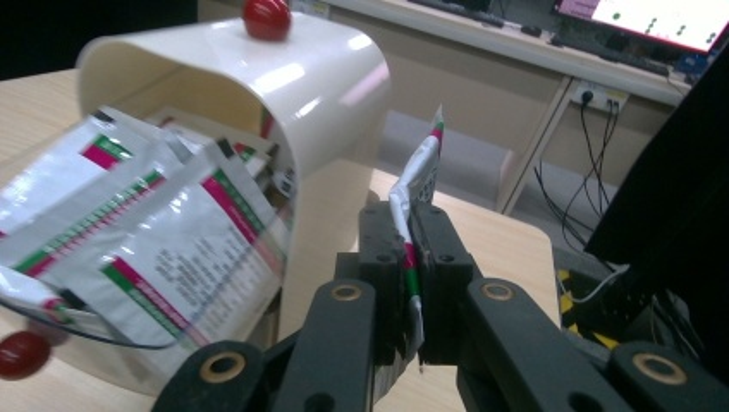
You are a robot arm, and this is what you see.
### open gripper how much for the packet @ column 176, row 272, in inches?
Approximately 3.2 in.

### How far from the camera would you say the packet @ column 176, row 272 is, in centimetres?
Approximately 14.6 cm.

